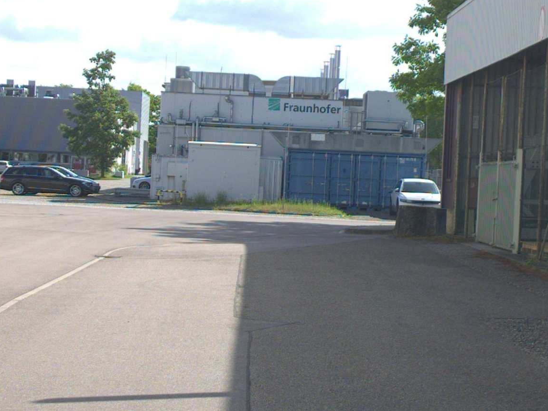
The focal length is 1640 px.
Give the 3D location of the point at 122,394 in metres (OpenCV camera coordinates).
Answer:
(-1.06, 1.30, 11.40)

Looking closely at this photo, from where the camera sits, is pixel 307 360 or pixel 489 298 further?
pixel 489 298

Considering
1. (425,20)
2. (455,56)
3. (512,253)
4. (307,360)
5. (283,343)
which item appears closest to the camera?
(307,360)

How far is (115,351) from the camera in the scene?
46.5 feet

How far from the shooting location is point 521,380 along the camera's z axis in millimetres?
12685

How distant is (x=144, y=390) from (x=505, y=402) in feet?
8.33

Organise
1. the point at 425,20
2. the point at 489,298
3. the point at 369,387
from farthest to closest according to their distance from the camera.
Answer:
the point at 425,20
the point at 489,298
the point at 369,387

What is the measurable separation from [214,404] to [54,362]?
9.00 ft

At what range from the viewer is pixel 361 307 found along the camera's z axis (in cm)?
1895

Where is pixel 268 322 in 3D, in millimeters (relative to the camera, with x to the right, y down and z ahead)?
(-53, 1195, 16783)

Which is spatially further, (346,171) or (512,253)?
(346,171)

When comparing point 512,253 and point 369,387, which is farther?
point 512,253

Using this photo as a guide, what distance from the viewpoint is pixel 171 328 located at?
16.1 m

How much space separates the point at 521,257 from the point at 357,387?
18.8 m

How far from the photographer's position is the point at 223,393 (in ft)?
37.7

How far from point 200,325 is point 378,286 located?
256 inches

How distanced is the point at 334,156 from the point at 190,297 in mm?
51197

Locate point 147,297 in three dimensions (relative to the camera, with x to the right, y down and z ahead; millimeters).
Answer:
(-1531, 1107, 19805)

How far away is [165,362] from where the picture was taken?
43.7ft

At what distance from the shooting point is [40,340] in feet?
48.8

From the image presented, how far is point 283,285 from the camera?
22.1 meters

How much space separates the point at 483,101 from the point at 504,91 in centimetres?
267

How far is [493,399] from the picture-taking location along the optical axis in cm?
1144
